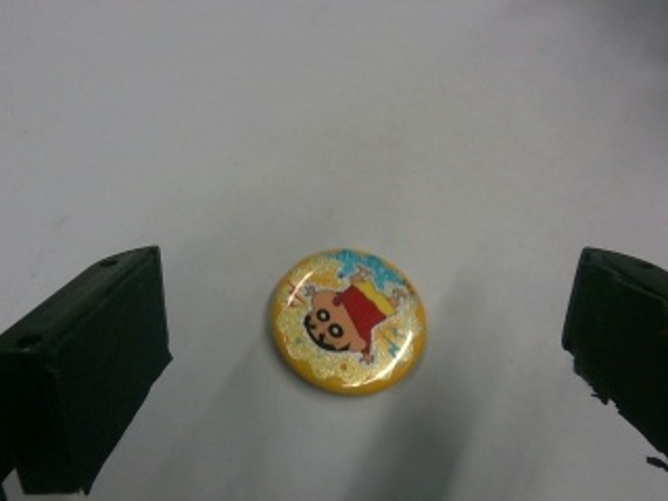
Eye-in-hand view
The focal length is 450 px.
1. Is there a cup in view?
No, there isn't.
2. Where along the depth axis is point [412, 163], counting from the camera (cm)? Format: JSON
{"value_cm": 16.9}
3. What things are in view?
A round cartoon badge and two dark gripper fingers.
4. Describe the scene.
A round, shiny yellow badge with a cartoon character in a red top and yellow shorts lies on a plain whitish surface. The character appears upside down. Dark gripper fingers are visible at the left and right edges.
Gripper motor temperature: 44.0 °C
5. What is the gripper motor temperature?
44.0 °C
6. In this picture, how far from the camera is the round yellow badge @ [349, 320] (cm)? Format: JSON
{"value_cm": 12.8}
